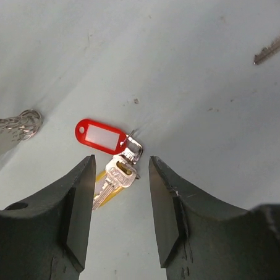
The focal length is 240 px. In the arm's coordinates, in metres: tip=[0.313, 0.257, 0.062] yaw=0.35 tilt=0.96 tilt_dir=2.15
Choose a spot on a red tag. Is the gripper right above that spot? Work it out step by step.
Red tag: at (101, 135)
Going straight down, the gripper lands at: (140, 156)
Gap right in the image ≈ -0.032 m
Gap up in the image ≈ 0.016 m
Image right, in the arm's axes = (cos(yaw), sin(yaw)) = (cos(0.35), sin(0.35)) = (0.939, 0.343)
Image up, in the arm's axes = (-sin(yaw), cos(yaw)) = (-0.343, 0.939)
Move = gap right × image right + gap up × image up = -0.032 × (0.939, 0.343) + 0.016 × (-0.343, 0.939) = (-0.036, 0.004) m
Goal = tip + move = (0.313, 0.257) + (-0.036, 0.004) = (0.277, 0.261) m
Distance to move = √((-0.036)² + 0.004²) = 0.036 m
Lined up (within 0.02 m)? 0.036 ≥ 0.02, so no
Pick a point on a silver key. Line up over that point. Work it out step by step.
Silver key: at (122, 172)
Going straight down, the gripper lands at: (140, 156)
Gap right in the image ≈ -0.013 m
Gap up in the image ≈ -0.013 m
Image right, in the arm's axes = (cos(yaw), sin(yaw)) = (cos(0.35), sin(0.35)) = (0.939, 0.343)
Image up, in the arm's axes = (-sin(yaw), cos(yaw)) = (-0.343, 0.939)
Move = gap right × image right + gap up × image up = -0.013 × (0.939, 0.343) + (-0.013) × (-0.343, 0.939) = (-0.008, -0.017) m
Goal = tip + move = (0.313, 0.257) + (-0.008, -0.017) = (0.305, 0.240) m
Distance to move = √((-0.008)² + (-0.017)²) = 0.019 m
Lined up to begin with (within 0.02 m)? 0.019 < 0.02, so yes
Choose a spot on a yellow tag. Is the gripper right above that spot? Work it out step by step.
Yellow tag: at (116, 192)
Going straight down, the gripper lands at: (140, 156)
Gap right in the image ≈ -0.021 m
Gap up in the image ≈ -0.031 m
Image right, in the arm's axes = (cos(yaw), sin(yaw)) = (cos(0.35), sin(0.35)) = (0.939, 0.343)
Image up, in the arm's axes = (-sin(yaw), cos(yaw)) = (-0.343, 0.939)
Move = gap right × image right + gap up × image up = -0.021 × (0.939, 0.343) + (-0.031) × (-0.343, 0.939) = (-0.009, -0.036) m
Goal = tip + move = (0.313, 0.257) + (-0.009, -0.036) = (0.304, 0.221) m
Distance to move = √((-0.009)² + (-0.036)²) = 0.037 m
Lined up (within 0.02 m)? 0.037 ≥ 0.02, so no
